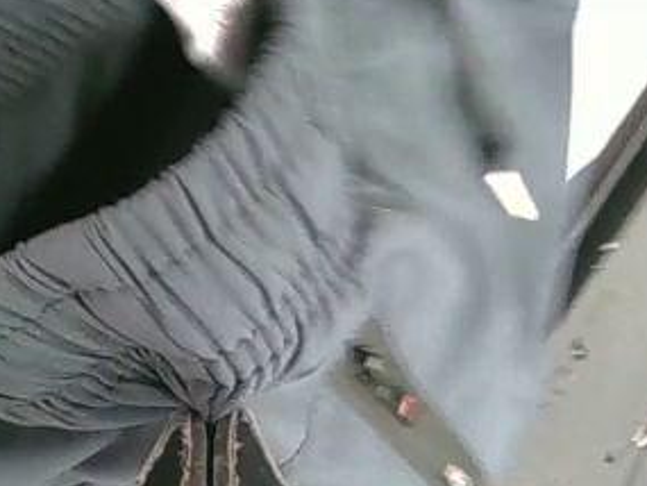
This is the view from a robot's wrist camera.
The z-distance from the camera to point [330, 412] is 193 millimetres.
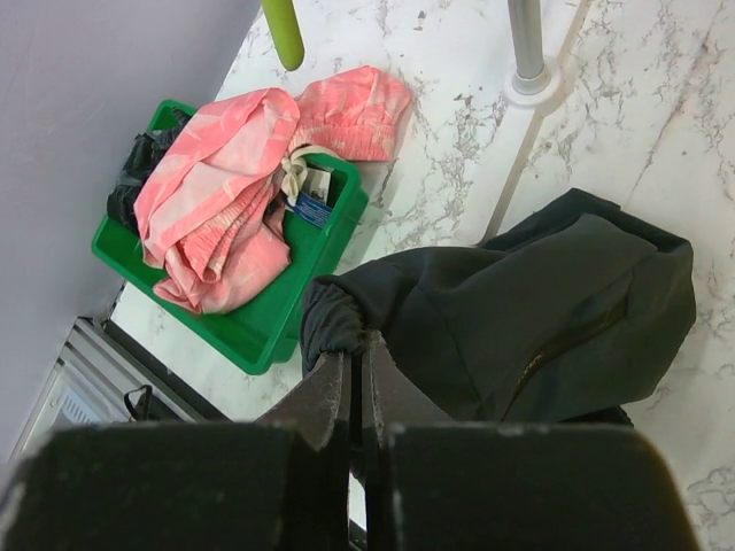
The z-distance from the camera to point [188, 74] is 717 millimetres.
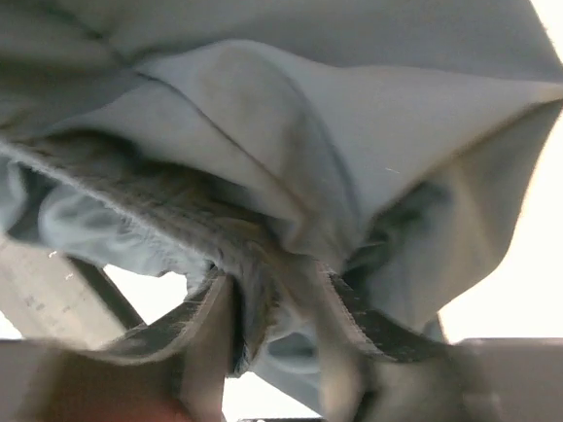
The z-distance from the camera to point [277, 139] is 169 millimetres.
